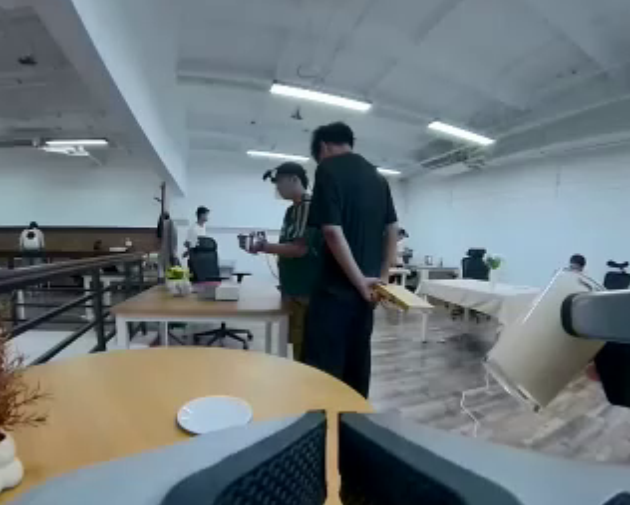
- How much extra depth does the point at [286, 34] have over the point at [104, 68]? No need to be exact.
- About 5 ft further away.
- Under 4 ft from the camera, the dish seen at [216, 414]? (yes/no)
- yes
- What's nearer the camera in this picture, the point at [258, 114] or the point at [491, 306]?
- The point at [491, 306] is nearer.
- If I'm looking through this camera, how far away is the point at [188, 202]? No need to be exact.
- The camera is 21 ft from the point at [188, 202].
- Please determine how far apart the dish seen at [216, 414] and the point at [188, 202] are. No need to be exact.
- It comes to 22 ft.
